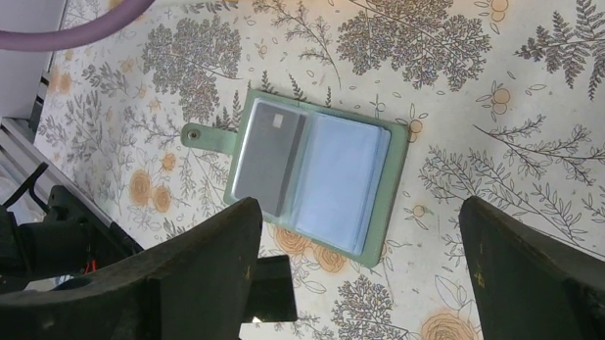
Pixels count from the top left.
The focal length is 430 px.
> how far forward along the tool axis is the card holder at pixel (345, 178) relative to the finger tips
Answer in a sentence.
Moving straight along its axis, the tool tip reaches the level of the card holder at pixel (345, 178) after 0.104 metres.
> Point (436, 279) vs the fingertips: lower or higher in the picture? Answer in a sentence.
In the picture, point (436, 279) appears lower than the fingertips.
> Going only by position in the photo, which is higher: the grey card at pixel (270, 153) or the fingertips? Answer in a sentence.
In the photo, the grey card at pixel (270, 153) appears higher than the fingertips.
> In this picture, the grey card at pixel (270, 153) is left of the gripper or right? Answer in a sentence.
Relative to my fingers, the grey card at pixel (270, 153) is on my left.
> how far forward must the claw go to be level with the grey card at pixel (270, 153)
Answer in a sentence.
The fingertips would come level with the grey card at pixel (270, 153) after a forward move of 0.143 metres.
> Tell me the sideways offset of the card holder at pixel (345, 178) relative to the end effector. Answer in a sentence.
Measured left/right from the fingertips, the card holder at pixel (345, 178) sits 0.012 metres to the left.
